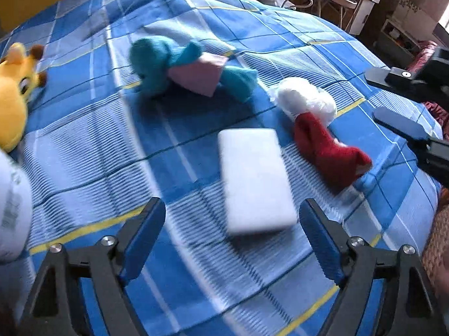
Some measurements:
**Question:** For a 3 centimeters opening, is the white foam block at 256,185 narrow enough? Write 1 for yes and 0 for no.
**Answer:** 0

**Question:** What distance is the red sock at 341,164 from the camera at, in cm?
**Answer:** Depth: 16.9 centimeters.

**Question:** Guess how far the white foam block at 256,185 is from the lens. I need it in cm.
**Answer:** The white foam block at 256,185 sits about 16.2 centimeters away.

